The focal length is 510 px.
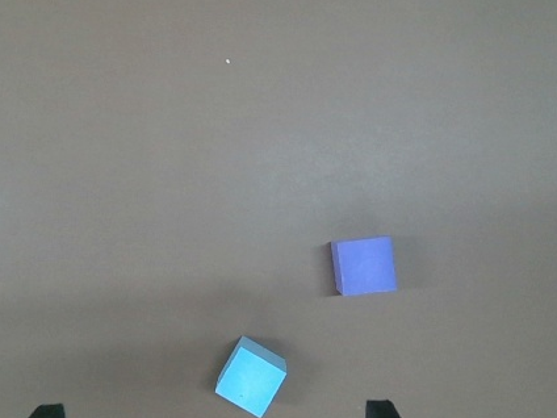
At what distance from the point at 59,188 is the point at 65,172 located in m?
0.021

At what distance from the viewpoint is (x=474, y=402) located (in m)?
0.622

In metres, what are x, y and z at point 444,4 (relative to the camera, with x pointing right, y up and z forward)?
(0.201, 0.248, 0.636)

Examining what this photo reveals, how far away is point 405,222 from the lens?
24.68 inches

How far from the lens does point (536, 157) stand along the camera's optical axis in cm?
63.3

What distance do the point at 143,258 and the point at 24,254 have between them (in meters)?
0.150

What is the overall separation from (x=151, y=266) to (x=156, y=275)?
13mm

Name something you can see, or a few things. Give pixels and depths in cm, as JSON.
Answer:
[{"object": "loose light blue block", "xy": [250, 377], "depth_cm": 55.7}]

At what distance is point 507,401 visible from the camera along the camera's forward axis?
2.043 ft

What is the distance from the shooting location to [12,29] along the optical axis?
0.620m

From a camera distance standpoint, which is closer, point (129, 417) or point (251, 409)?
point (251, 409)

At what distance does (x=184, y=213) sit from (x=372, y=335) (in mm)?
273

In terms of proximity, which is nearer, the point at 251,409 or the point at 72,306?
the point at 251,409

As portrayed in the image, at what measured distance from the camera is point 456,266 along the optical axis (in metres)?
0.627

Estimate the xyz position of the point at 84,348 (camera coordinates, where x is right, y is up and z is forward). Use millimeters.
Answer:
(-240, -173, 610)

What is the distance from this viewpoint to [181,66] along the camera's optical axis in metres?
0.624

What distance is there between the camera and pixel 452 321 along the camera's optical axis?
2.049 feet
